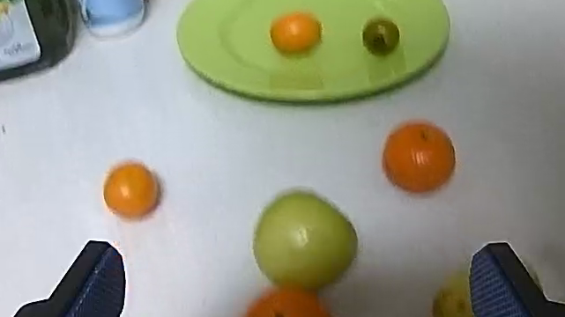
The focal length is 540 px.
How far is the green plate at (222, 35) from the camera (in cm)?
43.7
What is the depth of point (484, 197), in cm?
30.3
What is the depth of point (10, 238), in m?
0.297
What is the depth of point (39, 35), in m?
0.420
